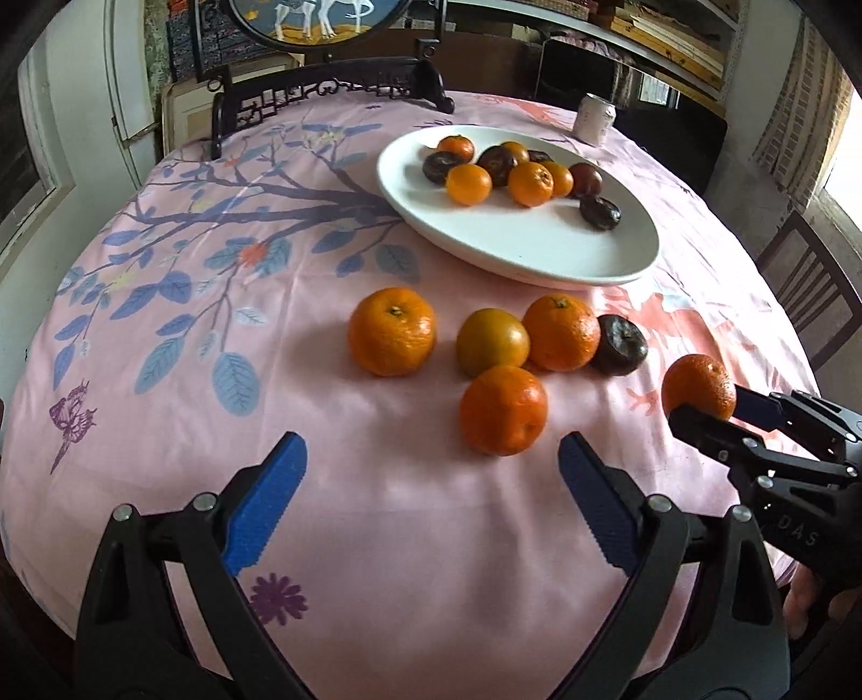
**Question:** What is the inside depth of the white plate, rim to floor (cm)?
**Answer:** 2.9 cm

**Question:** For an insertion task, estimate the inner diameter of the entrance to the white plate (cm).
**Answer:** 24.3 cm

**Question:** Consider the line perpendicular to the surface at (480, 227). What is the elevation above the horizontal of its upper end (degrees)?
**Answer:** 88 deg

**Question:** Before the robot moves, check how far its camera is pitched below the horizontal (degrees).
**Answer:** 56 deg

